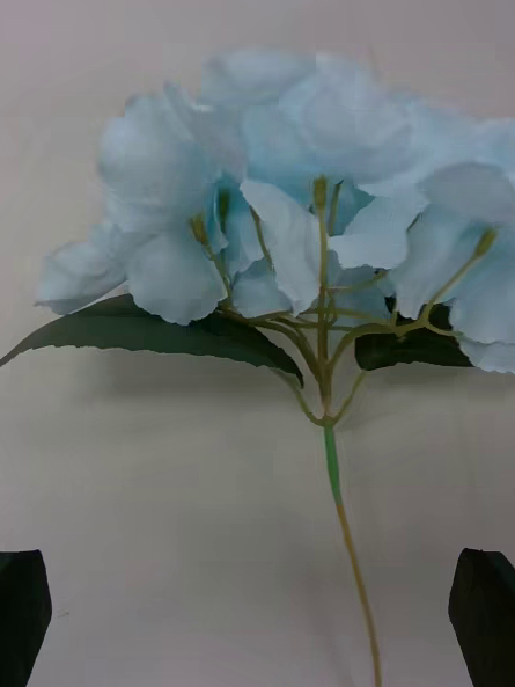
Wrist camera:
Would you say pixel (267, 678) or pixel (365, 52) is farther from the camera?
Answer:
pixel (267, 678)
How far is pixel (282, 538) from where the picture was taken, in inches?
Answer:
8.2
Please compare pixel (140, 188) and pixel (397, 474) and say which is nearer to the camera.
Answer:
pixel (140, 188)
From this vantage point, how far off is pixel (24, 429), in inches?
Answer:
7.8
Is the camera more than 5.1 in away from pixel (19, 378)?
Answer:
yes
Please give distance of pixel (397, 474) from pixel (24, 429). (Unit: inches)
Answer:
6.6
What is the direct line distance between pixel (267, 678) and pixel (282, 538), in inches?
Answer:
2.8
